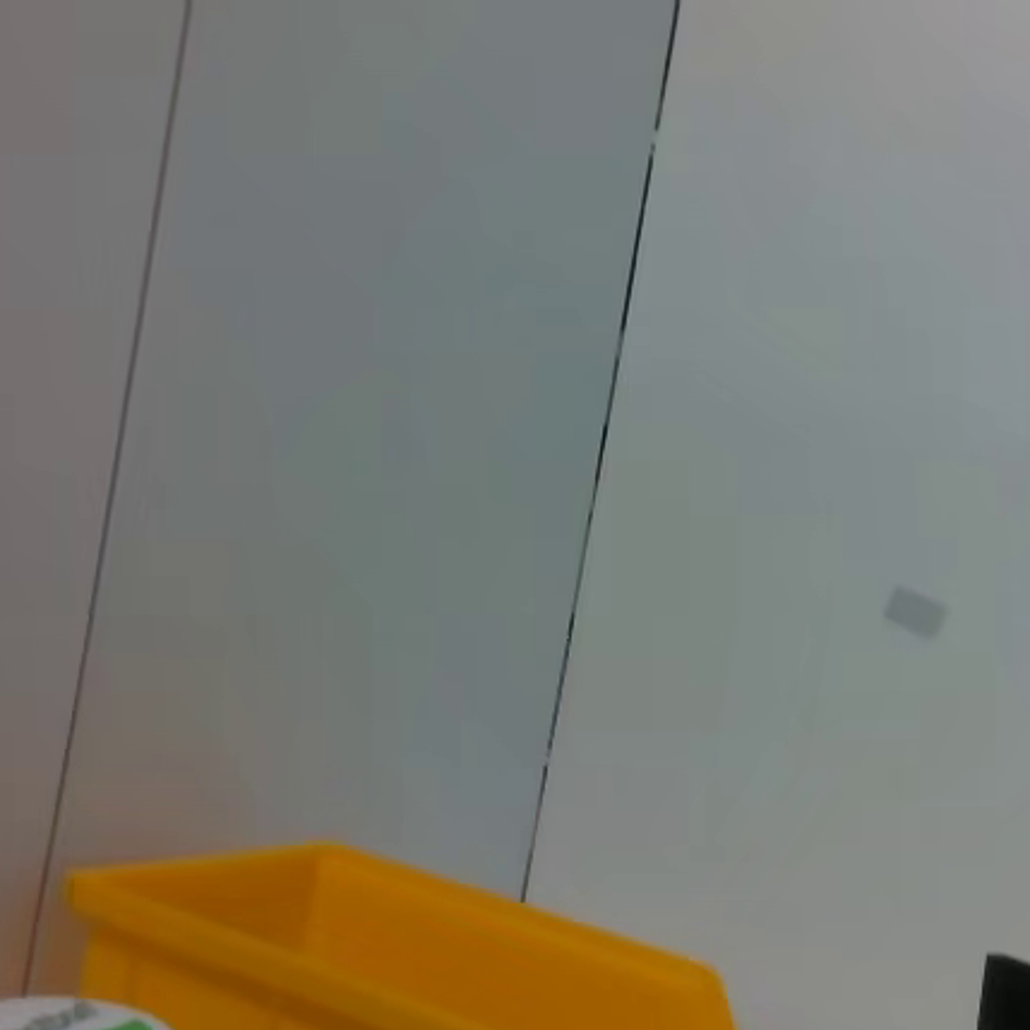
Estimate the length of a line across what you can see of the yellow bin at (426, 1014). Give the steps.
Real size ≈ 20.8 cm
Edges: (111, 998), (723, 998)
Apparent size = 723 − 111 = 612 px
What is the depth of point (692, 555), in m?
0.86
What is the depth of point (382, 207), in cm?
63.7
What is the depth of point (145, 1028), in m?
0.20
